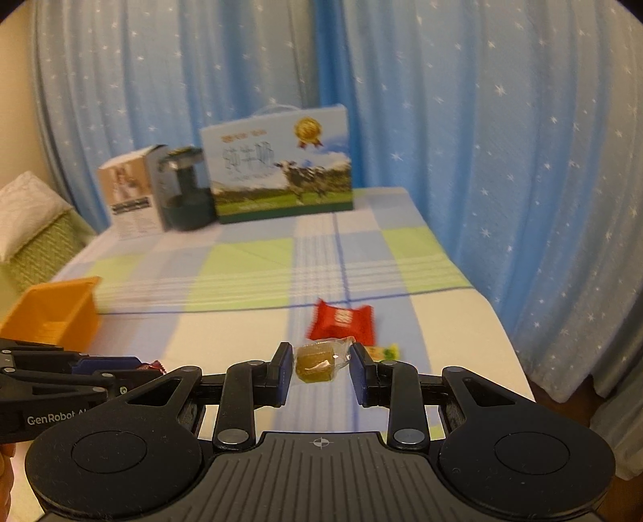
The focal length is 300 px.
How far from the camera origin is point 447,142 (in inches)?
24.15

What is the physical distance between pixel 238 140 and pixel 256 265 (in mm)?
245

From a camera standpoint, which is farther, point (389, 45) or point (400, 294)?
point (389, 45)

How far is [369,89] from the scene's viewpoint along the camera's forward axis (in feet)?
1.897

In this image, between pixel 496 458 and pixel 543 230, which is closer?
pixel 496 458

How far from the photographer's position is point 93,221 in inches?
47.78

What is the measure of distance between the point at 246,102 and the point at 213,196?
382mm

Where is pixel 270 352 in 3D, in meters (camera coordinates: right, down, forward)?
(-0.053, 0.080, 0.312)

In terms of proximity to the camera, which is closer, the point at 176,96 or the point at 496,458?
the point at 496,458

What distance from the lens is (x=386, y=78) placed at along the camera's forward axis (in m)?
0.570

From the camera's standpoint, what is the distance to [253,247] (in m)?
0.500

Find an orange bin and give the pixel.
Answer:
[52, 313]

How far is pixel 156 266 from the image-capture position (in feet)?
1.585

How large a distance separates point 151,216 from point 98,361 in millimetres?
513

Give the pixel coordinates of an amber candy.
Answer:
[316,361]

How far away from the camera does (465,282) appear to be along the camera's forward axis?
0.368 m

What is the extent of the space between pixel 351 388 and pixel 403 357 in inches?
2.49

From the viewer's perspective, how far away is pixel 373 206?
59.3cm

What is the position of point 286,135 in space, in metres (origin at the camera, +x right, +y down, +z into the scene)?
(-0.061, -0.256, 0.499)
